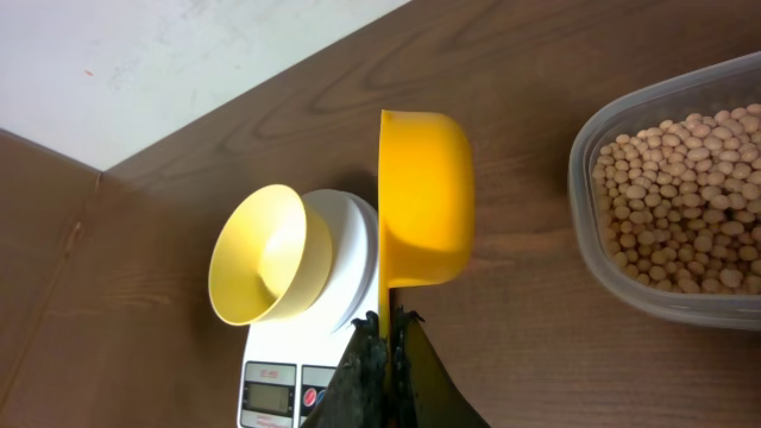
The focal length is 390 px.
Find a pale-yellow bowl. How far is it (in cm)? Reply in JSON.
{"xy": [274, 250], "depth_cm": 36.5}
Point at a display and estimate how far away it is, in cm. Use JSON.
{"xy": [268, 396], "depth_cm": 33.3}
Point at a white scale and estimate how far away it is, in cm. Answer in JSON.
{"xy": [297, 345], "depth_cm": 33.0}
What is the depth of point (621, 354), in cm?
22.0
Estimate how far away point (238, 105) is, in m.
0.639
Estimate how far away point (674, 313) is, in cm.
15.9
